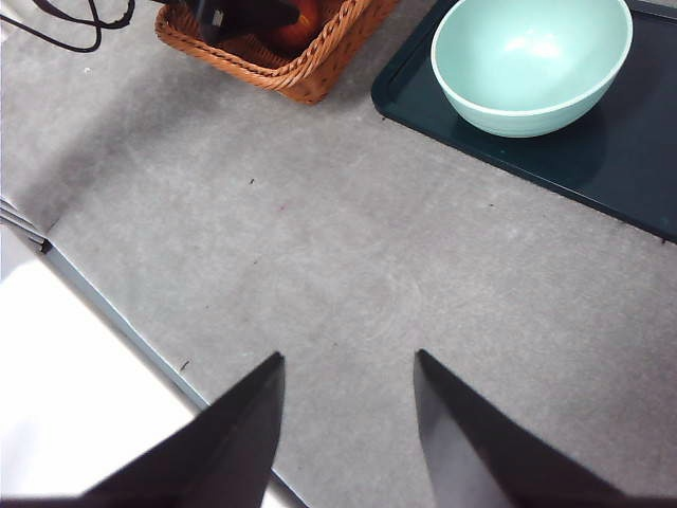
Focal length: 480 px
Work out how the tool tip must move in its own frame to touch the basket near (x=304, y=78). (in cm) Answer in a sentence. Shift 3.2 cm left, 6.4 cm up and 27.6 cm forward.
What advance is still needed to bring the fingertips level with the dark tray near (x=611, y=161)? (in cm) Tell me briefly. About 20.8 cm, forward only.
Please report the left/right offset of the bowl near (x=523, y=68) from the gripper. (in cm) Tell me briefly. Roughly 13.1 cm right.
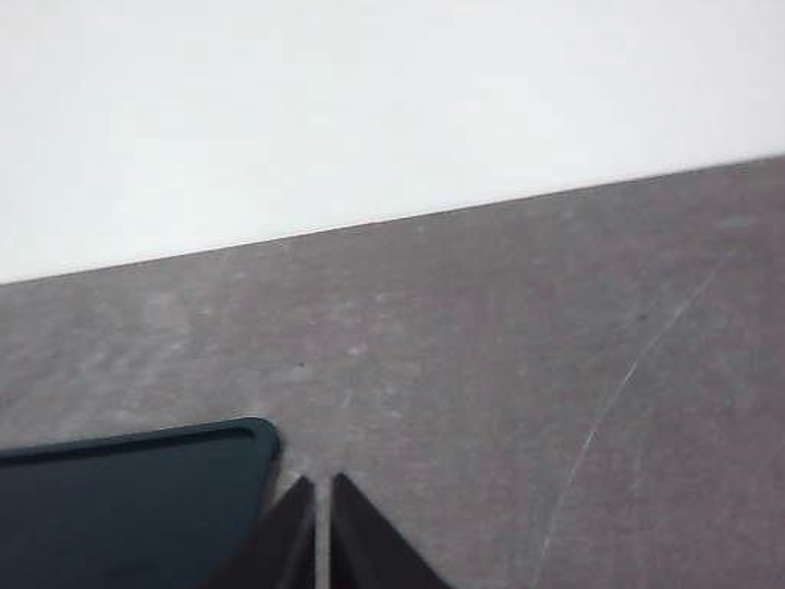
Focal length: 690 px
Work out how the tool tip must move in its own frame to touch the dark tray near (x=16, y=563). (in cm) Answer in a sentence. Shift 15.2 cm left, 16.1 cm down and 17.8 cm forward.
